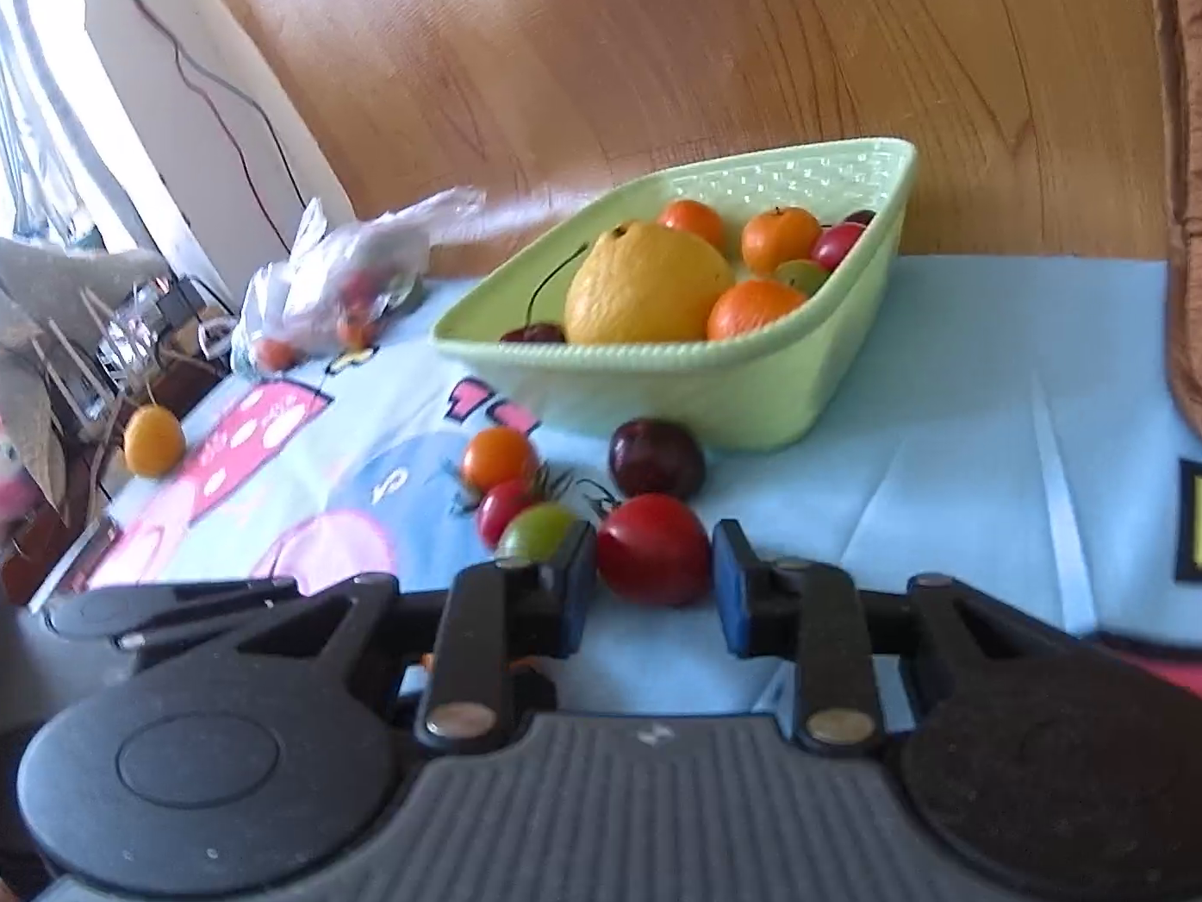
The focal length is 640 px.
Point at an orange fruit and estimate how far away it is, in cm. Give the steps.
Position in the image: (754, 303)
Edges: (707, 326), (787, 286)
Span in pixels = sqrt((787 - 707)**2 + (326 - 286)**2) = 89 px
Physical span ~ 2.7 cm
Depth = focal length * physical span / span in pixels = 640 * 2.7 / 89 = 19.4 cm
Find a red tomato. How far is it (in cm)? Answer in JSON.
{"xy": [654, 545], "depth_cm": 13.0}
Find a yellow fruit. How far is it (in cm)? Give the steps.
Position in the image: (649, 284)
Edges: (570, 284), (733, 279)
Span in pixels = sqrt((733 - 570)**2 + (284 - 279)**2) = 163 px
Physical span ~ 5.6 cm
Depth = focal length * physical span / span in pixels = 640 * 5.6 / 163 = 22.0 cm
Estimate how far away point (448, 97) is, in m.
0.431
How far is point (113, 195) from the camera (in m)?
0.785
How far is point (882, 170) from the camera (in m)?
0.249
